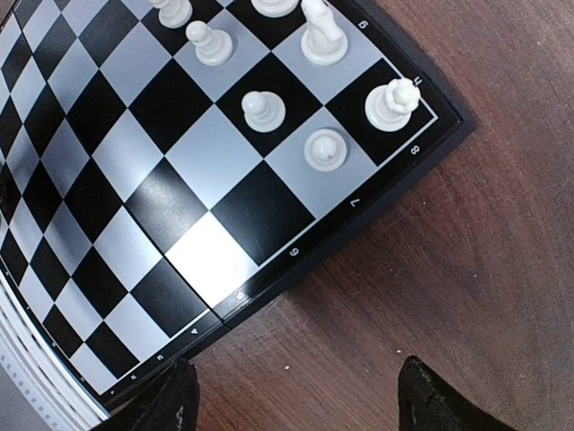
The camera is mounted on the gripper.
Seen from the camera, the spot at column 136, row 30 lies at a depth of 11.5 centimetres.
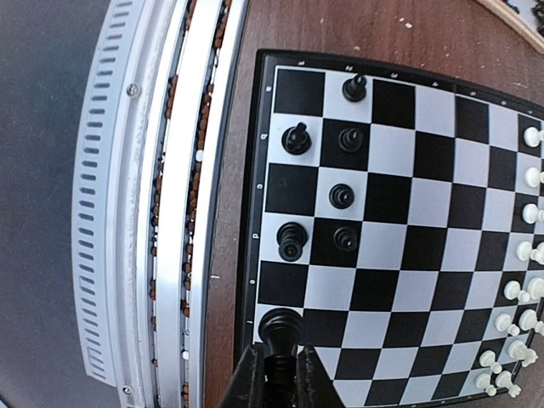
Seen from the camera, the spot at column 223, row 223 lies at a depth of 20.2 centimetres.
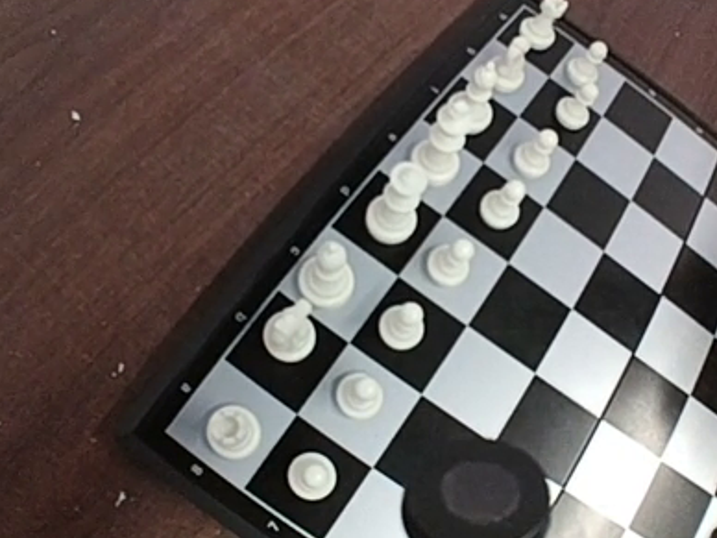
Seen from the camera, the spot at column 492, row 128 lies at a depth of 25.8 centimetres.
